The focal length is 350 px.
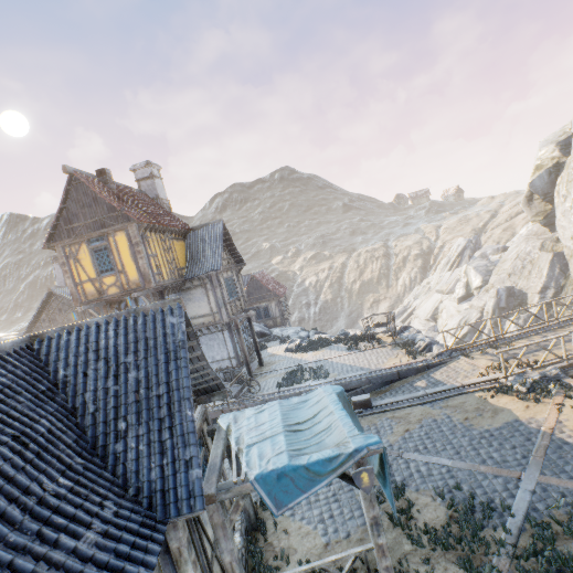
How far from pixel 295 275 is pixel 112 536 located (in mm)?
75825

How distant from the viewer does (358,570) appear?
23.6ft

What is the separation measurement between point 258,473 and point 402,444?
680 centimetres

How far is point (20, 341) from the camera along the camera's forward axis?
268 inches

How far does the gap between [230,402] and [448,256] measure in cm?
4456

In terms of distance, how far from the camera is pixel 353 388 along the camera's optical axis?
57.1 feet

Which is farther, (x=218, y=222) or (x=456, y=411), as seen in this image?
(x=218, y=222)

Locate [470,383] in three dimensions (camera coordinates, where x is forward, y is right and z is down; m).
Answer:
(13.74, 7.28, 3.88)

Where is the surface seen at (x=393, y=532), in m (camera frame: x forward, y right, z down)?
(7.90, 2.47, 5.69)

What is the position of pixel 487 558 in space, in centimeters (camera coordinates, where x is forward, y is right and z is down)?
(676, 398, 540)

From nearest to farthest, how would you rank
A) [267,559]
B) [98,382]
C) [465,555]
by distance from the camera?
[98,382]
[465,555]
[267,559]

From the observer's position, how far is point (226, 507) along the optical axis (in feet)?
28.3

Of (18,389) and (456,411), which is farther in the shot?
(456,411)

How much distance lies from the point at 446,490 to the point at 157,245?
52.0ft

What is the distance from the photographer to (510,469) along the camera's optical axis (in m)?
8.91

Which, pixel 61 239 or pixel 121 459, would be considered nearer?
pixel 121 459

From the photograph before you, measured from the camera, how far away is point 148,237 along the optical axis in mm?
17207

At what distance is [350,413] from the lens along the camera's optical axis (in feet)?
28.1

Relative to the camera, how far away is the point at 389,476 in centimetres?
650

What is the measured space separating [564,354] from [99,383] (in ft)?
51.6

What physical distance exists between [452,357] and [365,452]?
41.5ft

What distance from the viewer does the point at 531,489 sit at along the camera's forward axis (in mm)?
8070

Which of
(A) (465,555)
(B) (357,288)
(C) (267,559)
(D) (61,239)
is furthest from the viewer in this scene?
(B) (357,288)
